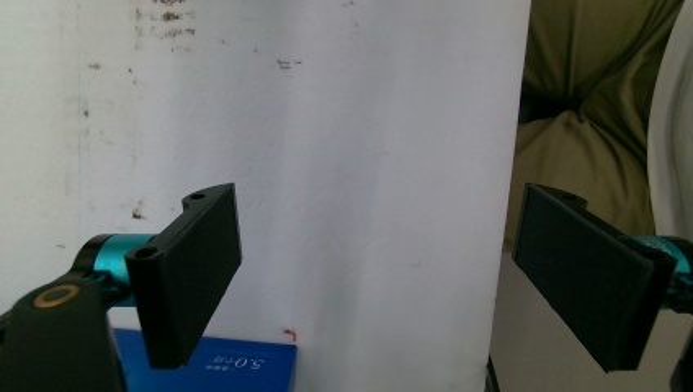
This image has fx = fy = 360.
Is the distance from the camera to pixel (203, 103) greater than the distance to pixel (533, 260)?
A: Yes
B: No
A: Yes
What is the distance between the camera and pixel (687, 203)?
A: 32.8 centimeters
B: 18.6 centimeters
C: 6.0 centimeters
D: 10.6 centimeters
A: 32.8 centimeters
Say the depth of pixel (634, 298).
A: 3.3 centimeters
B: 6.7 centimeters
C: 26.7 centimeters
D: 13.3 centimeters
B: 6.7 centimeters
Out of pixel (536, 224) and pixel (260, 262), which one is the farther away?
A: pixel (536, 224)
B: pixel (260, 262)
B: pixel (260, 262)
